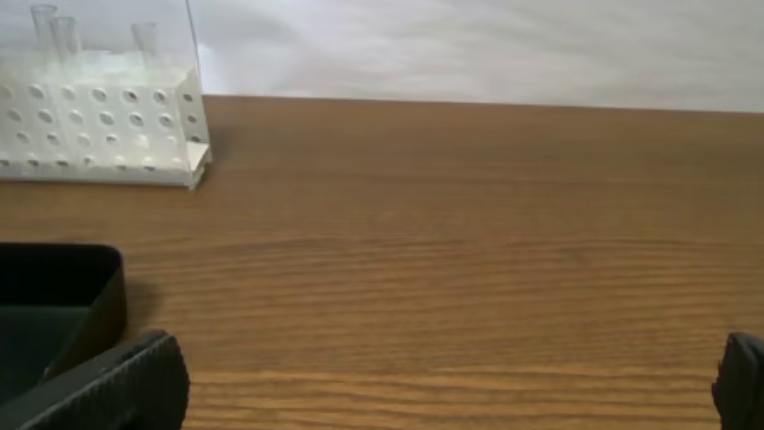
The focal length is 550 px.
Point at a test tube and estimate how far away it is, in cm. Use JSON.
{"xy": [64, 24], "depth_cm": 42.7}
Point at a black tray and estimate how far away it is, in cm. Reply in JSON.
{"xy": [19, 304], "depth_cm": 33.0}
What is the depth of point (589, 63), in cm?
62.3
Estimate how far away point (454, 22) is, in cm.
58.8
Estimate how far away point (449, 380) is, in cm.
30.9
